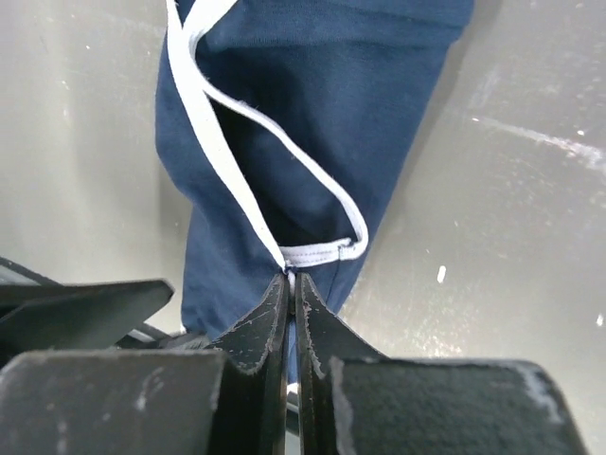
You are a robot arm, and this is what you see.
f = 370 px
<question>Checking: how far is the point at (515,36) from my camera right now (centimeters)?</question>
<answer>11.5 centimeters</answer>
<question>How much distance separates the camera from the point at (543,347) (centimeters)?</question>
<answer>16.0 centimeters</answer>
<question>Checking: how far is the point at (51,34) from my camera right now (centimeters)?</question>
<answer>17.4 centimeters</answer>
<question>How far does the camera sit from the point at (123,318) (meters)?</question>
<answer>0.182 meters</answer>
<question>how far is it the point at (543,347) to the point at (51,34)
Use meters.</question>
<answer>0.267 meters</answer>
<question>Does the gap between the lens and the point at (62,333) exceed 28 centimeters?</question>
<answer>No</answer>
